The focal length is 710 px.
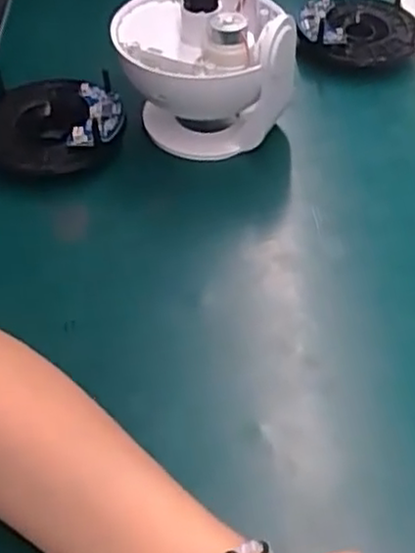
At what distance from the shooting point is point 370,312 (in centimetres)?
40.8

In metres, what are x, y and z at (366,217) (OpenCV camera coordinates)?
(0.102, -0.037, 0.450)

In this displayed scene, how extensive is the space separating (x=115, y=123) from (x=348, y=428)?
0.258 metres

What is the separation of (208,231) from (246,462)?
0.531ft

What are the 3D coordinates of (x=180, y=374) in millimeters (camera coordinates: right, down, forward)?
(-14, 53, 394)

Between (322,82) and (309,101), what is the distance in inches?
0.88

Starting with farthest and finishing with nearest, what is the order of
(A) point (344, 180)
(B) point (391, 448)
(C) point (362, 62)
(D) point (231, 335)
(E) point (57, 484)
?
(C) point (362, 62), (A) point (344, 180), (D) point (231, 335), (B) point (391, 448), (E) point (57, 484)

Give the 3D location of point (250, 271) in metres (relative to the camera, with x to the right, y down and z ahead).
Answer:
(0.026, -0.003, 0.435)

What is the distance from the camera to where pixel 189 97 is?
45.6 cm

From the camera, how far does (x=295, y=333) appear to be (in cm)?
40.3

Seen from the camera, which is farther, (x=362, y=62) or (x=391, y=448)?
(x=362, y=62)

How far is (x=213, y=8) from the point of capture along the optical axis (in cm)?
44.8

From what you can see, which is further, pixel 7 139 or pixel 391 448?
pixel 7 139

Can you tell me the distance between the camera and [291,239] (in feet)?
1.474

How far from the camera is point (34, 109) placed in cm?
50.8

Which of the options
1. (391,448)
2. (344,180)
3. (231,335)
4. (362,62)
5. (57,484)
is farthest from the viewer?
(362,62)

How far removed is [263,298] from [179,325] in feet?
0.170

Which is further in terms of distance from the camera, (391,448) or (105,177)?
(105,177)

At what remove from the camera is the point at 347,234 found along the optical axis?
0.445 metres

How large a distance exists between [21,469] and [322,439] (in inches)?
5.87

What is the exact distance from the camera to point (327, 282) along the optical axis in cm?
42.5

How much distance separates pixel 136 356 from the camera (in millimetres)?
405

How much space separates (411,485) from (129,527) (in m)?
0.148
